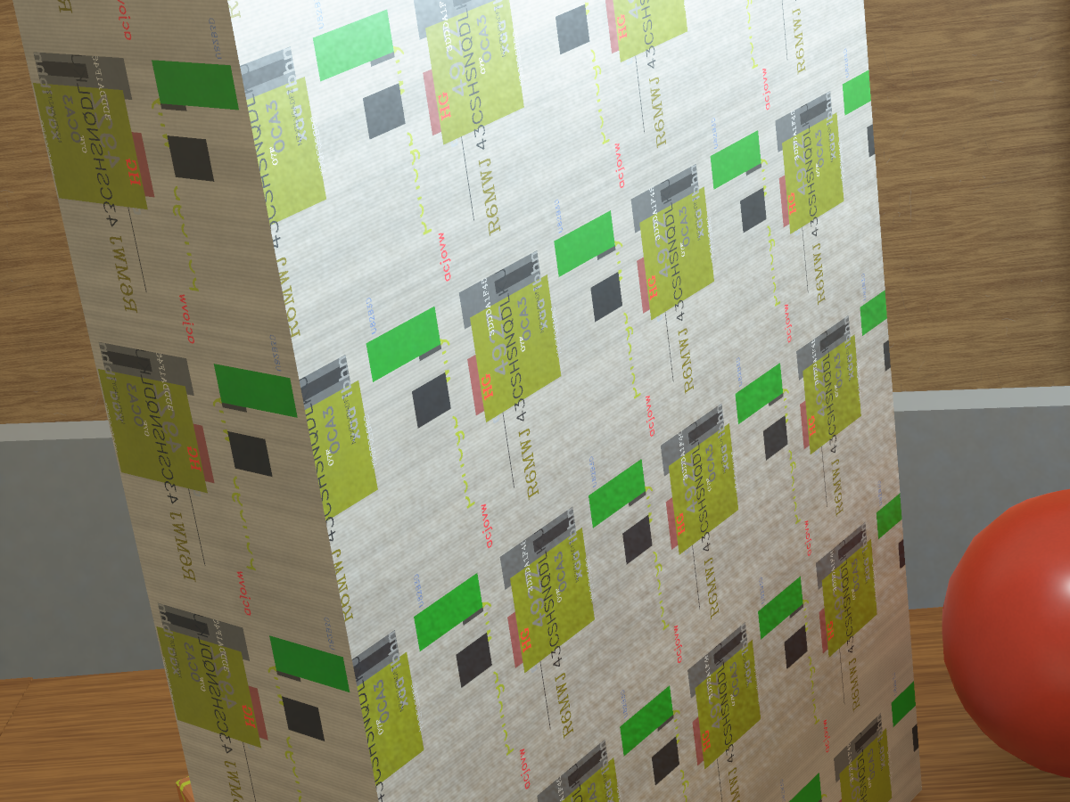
- Tell me how far it is between pixel (58, 230) and pixel (104, 331).
A) 1.363 meters
B) 2.618 meters
- B
- what depth is pixel (1041, 732) at
A) 0.541 meters
B) 1.035 meters
C) 3.791 meters
D) 1.981 meters
- A
- Give me the depth of pixel (1049, 54).
A) 1.602 meters
B) 4.751 meters
C) 2.759 meters
- C
